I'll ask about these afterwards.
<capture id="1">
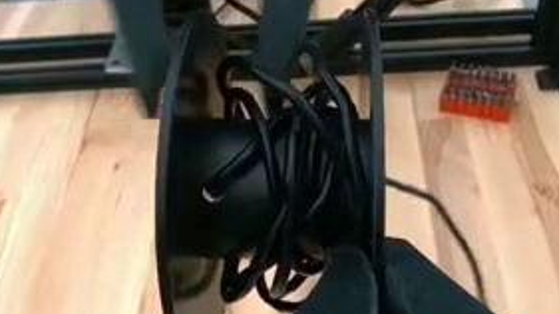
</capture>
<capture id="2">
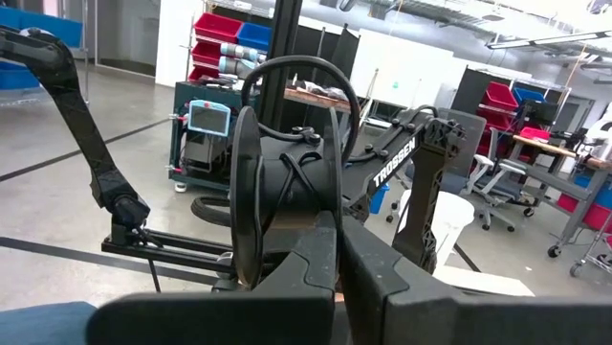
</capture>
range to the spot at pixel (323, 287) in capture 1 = 8.5cm
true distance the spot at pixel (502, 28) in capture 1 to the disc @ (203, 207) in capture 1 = 59.7cm
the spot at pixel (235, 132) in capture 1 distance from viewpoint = 13.3cm
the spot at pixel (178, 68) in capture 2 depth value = 563.1cm
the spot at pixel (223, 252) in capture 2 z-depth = 68.1cm
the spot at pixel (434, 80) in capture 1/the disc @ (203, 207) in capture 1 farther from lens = the spot at pixel (434, 80) in capture 1
